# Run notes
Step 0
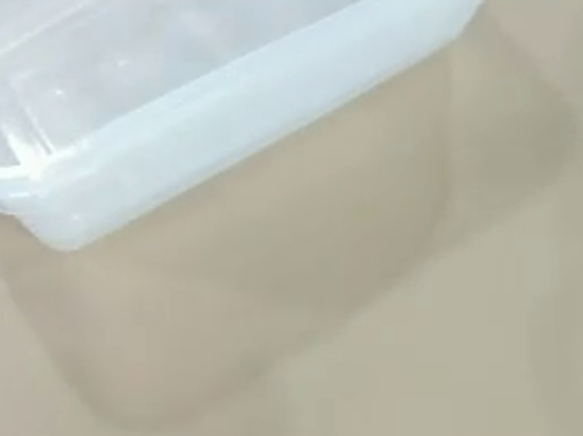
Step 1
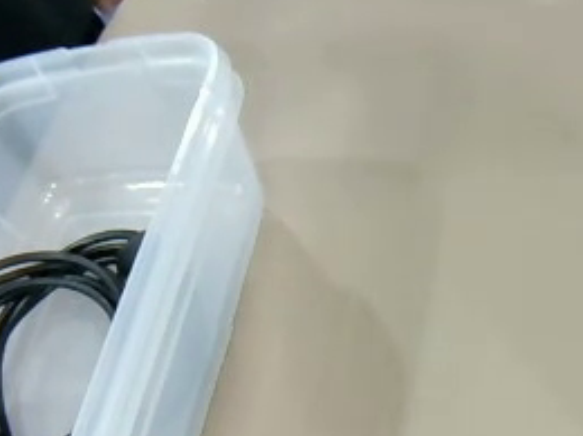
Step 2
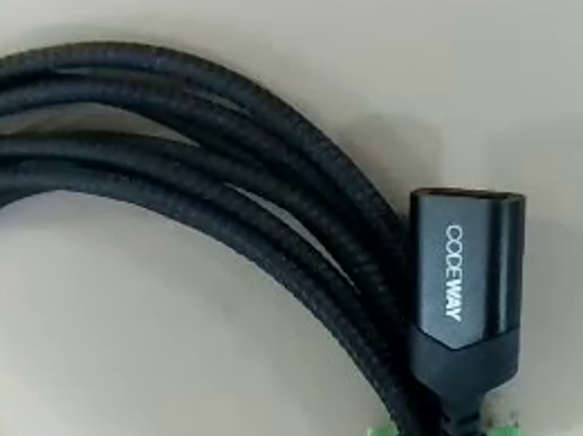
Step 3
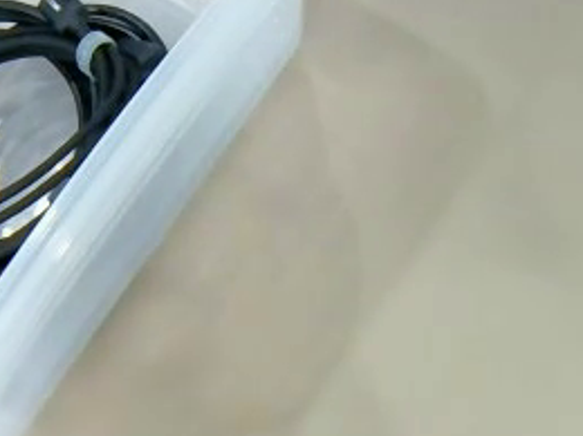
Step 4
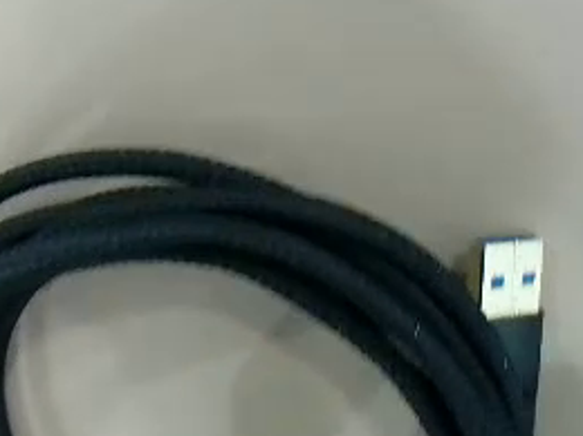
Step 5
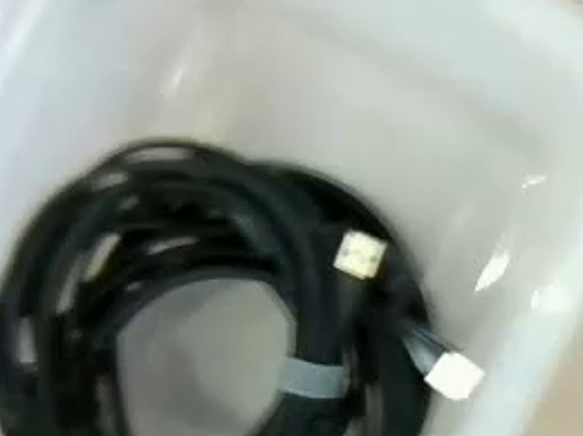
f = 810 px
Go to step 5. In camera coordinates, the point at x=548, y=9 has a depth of 0.213 metres.
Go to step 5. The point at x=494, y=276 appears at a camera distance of 0.321 metres.
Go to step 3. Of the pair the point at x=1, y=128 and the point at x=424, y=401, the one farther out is the point at x=1, y=128.
